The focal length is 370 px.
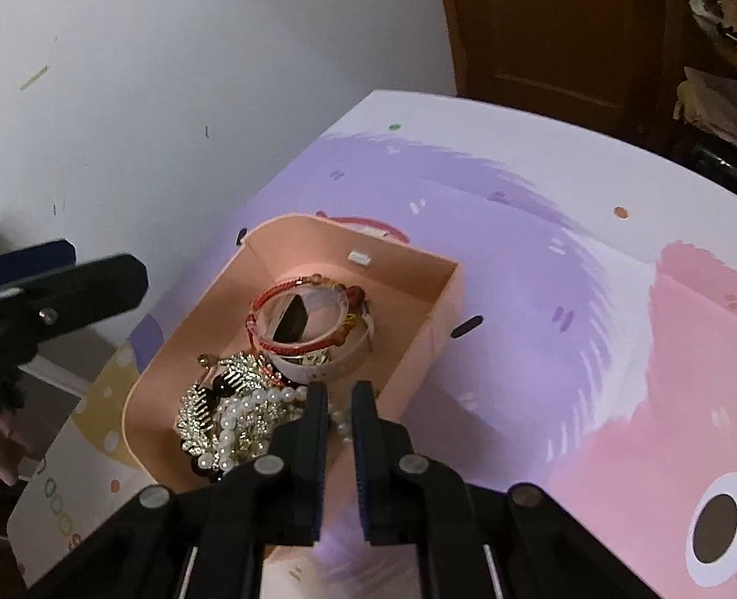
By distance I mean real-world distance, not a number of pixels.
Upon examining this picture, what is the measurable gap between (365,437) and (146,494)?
0.183 feet

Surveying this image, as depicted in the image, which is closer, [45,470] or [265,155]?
[45,470]

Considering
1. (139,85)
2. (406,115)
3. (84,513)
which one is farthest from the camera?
(139,85)

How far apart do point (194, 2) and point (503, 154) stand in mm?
720

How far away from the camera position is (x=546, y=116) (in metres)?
1.281

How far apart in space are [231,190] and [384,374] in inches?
31.23

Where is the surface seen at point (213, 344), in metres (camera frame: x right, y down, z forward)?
(-0.101, 0.030, 0.227)

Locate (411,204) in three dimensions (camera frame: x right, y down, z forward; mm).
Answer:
(34, -74, 280)

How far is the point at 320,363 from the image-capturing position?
186mm

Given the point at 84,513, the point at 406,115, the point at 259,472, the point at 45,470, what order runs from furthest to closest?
1. the point at 406,115
2. the point at 45,470
3. the point at 84,513
4. the point at 259,472

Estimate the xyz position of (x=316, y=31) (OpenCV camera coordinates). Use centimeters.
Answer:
(-12.3, -71.2, 79.0)

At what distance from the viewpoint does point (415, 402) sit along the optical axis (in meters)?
0.196

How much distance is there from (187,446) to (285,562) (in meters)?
0.086

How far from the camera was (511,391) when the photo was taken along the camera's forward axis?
0.612 feet

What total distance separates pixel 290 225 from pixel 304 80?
0.824 meters

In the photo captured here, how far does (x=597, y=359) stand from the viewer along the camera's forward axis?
7.20 inches

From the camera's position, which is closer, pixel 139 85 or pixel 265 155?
pixel 139 85

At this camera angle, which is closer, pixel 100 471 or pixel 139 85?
pixel 100 471

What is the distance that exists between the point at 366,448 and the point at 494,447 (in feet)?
0.372

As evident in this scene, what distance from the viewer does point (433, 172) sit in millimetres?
296

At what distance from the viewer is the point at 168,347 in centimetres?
19.6

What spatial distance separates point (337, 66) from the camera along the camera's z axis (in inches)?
35.78

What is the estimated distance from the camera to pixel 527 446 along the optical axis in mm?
168
